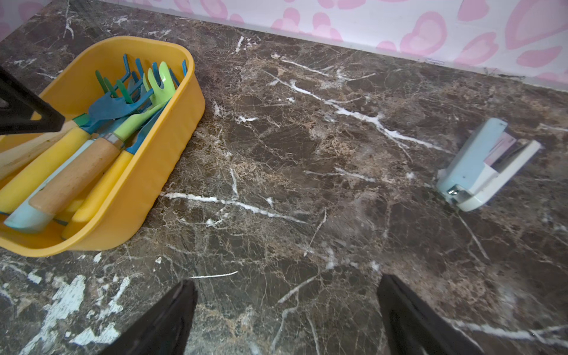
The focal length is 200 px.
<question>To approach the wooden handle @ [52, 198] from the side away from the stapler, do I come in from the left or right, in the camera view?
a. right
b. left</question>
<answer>b</answer>
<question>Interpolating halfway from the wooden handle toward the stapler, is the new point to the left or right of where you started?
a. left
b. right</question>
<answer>b</answer>
